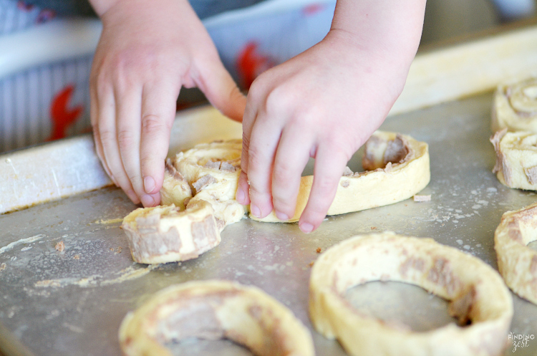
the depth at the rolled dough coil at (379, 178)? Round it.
38 centimetres.

